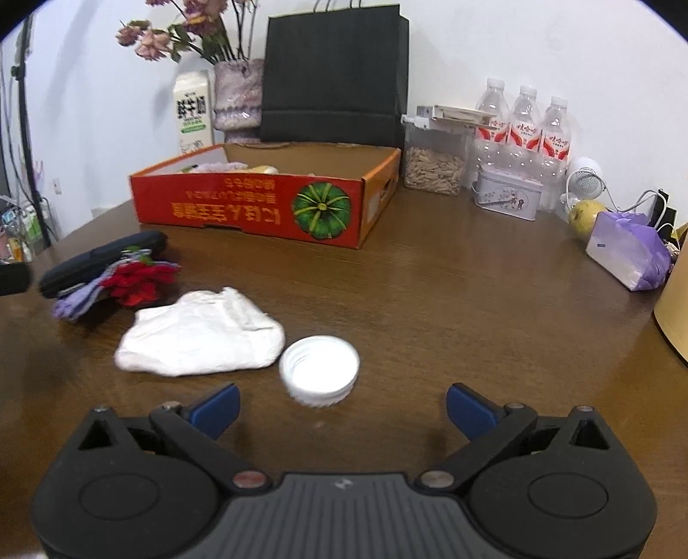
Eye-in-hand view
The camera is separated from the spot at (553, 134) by 41 centimeters.
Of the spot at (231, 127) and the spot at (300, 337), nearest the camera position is the spot at (300, 337).
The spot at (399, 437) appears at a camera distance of 15 centimeters.
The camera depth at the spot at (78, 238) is 36 centimeters.
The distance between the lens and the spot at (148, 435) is 7 centimeters.
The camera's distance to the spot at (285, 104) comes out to 48 centimeters.
